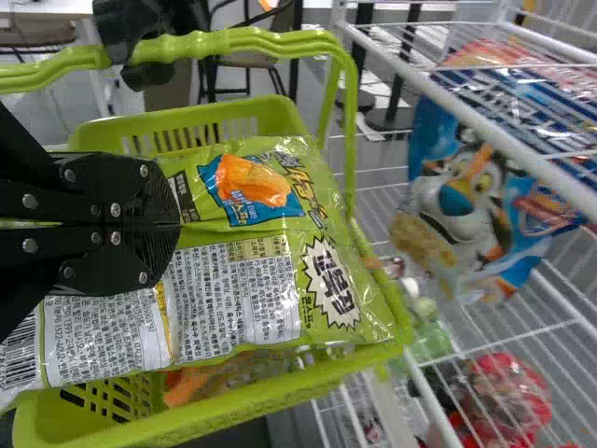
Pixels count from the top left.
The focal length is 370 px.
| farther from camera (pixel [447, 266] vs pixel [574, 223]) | Pixel [447, 266] |
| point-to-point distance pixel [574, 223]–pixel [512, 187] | 0.068m |
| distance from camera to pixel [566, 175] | 0.213m |
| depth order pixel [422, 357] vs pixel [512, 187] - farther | Pixel [422, 357] |
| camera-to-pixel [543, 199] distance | 0.379m |
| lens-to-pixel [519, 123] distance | 0.406m |
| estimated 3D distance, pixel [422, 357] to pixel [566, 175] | 0.524m |
